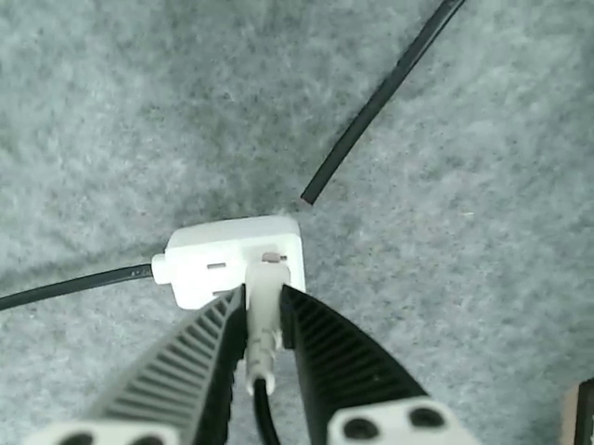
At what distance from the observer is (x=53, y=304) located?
0.182 metres

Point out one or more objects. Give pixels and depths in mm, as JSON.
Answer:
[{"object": "plug", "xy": [264, 320], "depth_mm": 121}, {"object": "socket", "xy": [218, 260], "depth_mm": 156}, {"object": "desk", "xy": [483, 279], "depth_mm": 181}]

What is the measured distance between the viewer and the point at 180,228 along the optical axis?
0.168 meters

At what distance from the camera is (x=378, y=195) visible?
164mm

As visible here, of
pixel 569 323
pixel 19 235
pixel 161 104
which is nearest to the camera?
pixel 161 104

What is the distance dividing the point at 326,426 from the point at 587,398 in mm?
199

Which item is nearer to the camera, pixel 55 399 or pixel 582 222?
pixel 582 222

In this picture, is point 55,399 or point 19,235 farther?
point 55,399

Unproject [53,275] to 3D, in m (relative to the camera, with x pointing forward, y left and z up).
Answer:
(0.177, 0.102, -0.022)

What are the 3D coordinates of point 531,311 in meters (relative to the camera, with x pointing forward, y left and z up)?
(0.189, -0.106, -0.039)

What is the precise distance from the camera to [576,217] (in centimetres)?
17.0

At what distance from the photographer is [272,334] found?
0.120m

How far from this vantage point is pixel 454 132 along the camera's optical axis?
15.5 cm

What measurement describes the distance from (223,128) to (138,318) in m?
0.094

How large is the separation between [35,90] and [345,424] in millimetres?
149

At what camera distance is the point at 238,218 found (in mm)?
167

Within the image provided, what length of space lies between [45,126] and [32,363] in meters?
0.115

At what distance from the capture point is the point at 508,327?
0.192m
